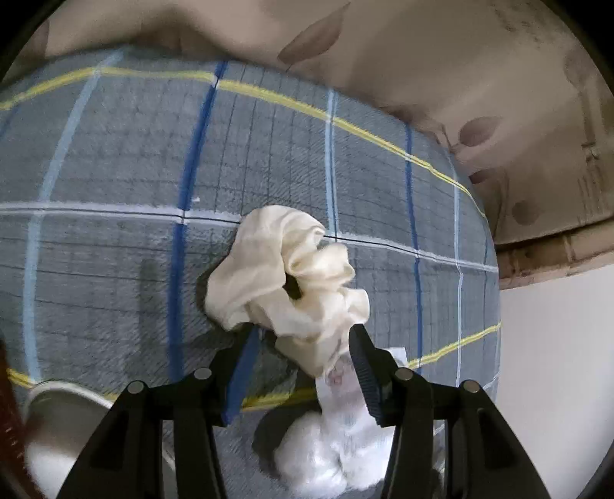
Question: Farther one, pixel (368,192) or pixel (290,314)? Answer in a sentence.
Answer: Checking pixel (368,192) against pixel (290,314), the farther from the camera turns out to be pixel (368,192).

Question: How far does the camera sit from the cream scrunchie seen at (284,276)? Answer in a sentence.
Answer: Seen from the camera, the cream scrunchie seen at (284,276) lies at a depth of 11.4 cm.

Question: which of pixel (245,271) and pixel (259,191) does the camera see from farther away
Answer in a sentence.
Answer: Of the pair pixel (245,271) and pixel (259,191), the one farther out is pixel (259,191).

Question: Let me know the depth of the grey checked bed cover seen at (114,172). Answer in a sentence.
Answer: The range from the camera to the grey checked bed cover seen at (114,172) is 9.7 cm.

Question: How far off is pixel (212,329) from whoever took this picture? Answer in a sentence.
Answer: The distance between the camera and pixel (212,329) comes out to 11.8 cm.

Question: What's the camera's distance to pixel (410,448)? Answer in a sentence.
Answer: Pixel (410,448) lies at roughly 4.3 cm from the camera.

